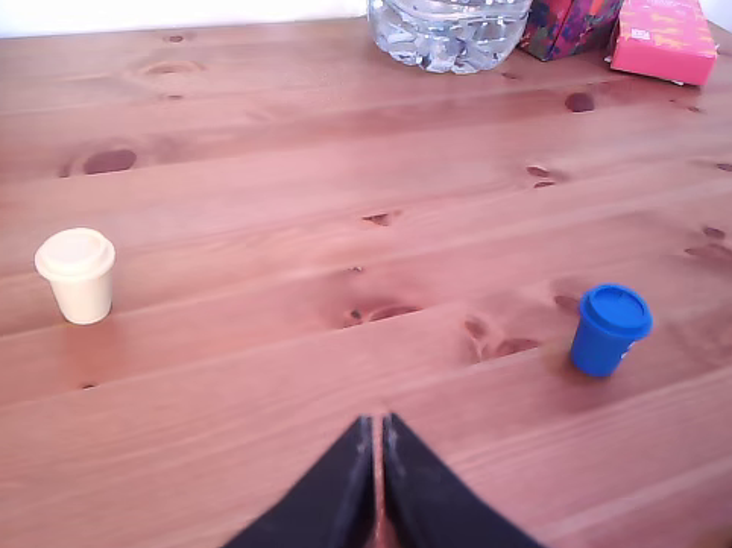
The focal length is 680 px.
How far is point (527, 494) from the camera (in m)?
0.32
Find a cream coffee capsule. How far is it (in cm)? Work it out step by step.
Pixel: (78, 275)
Edge pixels: (74, 228), (74, 324)
Size in pixels = 324 − 228 = 96 px
True size ≈ 5.0 cm
Distance = focal length × true size ÷ size in pixels = 680 × 5.0 ÷ 96 = 35.4 cm
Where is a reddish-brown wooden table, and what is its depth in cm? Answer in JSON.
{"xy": [315, 219], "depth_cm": 45.6}
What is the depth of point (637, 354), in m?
0.39
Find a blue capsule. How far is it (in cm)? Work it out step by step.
Pixel: (609, 330)
Edge pixels: (571, 362), (635, 292)
Size in pixels = √((635 − 571)² + (362 − 292)²) = 95 px
True size ≈ 5.0 cm
Distance = focal length × true size ÷ size in pixels = 680 × 5.0 ÷ 95 = 35.8 cm
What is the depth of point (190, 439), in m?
0.32
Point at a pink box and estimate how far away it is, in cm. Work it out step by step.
Pixel: (662, 35)
Edge pixels: (618, 26), (717, 47)
Size in pixels = √((717 − 618)² + (47 − 26)²) = 101 px
True size ≈ 9.4 cm
Distance = focal length × true size ÷ size in pixels = 680 × 9.4 ÷ 101 = 63.3 cm
